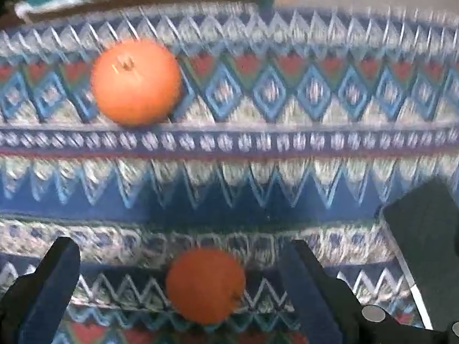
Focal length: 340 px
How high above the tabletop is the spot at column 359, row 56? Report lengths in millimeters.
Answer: ~22 mm
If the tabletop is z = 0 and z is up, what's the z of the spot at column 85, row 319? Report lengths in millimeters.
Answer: ~0 mm
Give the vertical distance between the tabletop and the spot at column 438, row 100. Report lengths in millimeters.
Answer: ~19 mm
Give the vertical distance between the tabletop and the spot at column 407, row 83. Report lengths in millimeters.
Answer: ~17 mm
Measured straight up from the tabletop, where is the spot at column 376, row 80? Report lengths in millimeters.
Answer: ~15 mm
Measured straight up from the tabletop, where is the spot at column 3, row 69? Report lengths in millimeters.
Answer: ~20 mm
